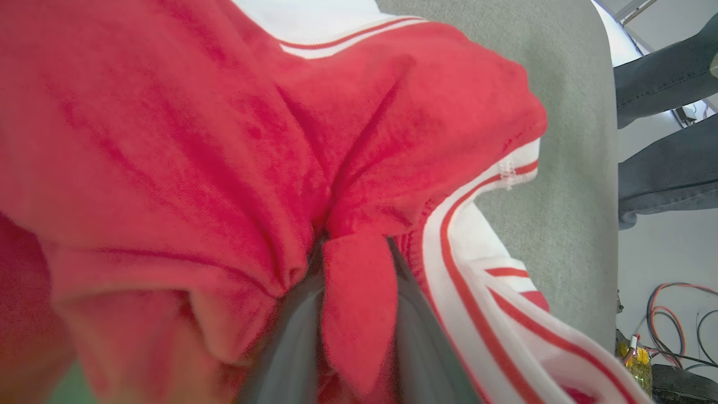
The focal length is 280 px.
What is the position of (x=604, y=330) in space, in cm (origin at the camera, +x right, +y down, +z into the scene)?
(15.1, 8.4, 16.1)

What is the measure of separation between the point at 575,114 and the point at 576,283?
127 mm

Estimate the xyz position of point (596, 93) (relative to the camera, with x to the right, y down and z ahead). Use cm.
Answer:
(20.1, -8.3, 22.5)

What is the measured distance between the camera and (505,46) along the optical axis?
0.647ft

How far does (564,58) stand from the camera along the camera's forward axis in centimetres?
22.2

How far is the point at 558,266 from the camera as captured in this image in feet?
0.502

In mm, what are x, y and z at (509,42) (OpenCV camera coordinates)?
(111, -110, 200)

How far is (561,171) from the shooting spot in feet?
0.577

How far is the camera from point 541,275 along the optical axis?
147 mm

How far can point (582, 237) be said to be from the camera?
0.549 feet

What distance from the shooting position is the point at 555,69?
212 millimetres

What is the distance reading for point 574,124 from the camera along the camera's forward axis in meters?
0.199

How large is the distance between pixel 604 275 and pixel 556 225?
0.174 feet

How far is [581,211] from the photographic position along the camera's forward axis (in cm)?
17.4

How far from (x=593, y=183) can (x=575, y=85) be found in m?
0.084
